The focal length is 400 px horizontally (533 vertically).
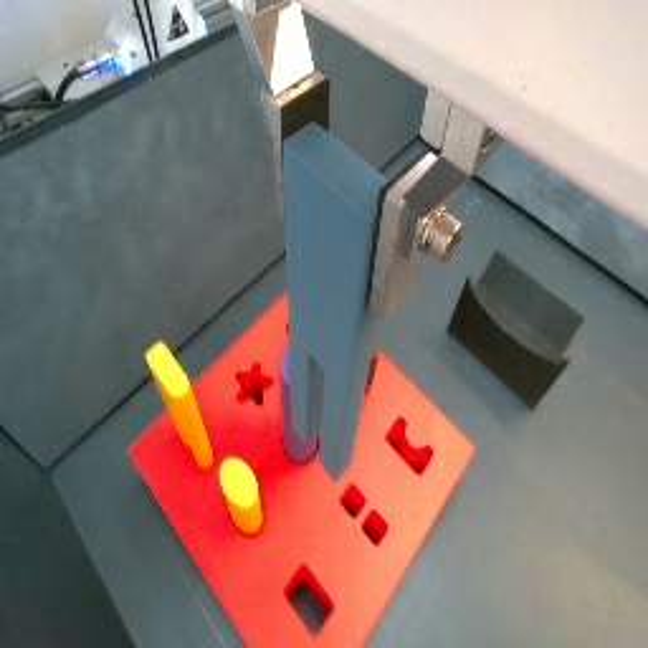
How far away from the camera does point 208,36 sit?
0.516m

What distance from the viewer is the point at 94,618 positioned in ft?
1.039

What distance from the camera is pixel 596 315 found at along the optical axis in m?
0.520

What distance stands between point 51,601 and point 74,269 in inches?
9.02

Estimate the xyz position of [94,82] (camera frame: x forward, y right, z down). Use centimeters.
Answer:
(64.8, -36.6, -30.3)

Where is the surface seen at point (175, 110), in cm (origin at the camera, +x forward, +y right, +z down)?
(44.8, -16.0, -18.5)

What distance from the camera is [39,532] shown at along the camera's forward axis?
0.327 m

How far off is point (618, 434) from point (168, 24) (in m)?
0.714

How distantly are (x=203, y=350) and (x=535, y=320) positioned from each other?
410mm

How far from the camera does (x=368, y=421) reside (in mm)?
382

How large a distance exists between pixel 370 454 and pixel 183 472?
17.0 centimetres

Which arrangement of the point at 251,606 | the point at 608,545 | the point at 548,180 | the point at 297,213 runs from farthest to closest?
1. the point at 548,180
2. the point at 608,545
3. the point at 251,606
4. the point at 297,213

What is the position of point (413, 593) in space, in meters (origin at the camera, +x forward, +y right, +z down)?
(0.361, 0.089, 0.184)

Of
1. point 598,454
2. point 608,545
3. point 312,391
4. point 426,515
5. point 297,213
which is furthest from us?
point 598,454

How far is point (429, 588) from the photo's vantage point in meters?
0.363

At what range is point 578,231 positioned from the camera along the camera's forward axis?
561mm

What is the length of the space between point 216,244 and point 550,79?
0.455 m

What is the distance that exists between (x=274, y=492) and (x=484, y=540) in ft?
0.690

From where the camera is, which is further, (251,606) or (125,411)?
(125,411)

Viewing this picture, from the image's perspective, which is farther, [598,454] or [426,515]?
[598,454]

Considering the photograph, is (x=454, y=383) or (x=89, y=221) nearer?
(x=89, y=221)

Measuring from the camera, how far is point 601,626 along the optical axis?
355 millimetres

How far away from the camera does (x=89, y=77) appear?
25.32 inches
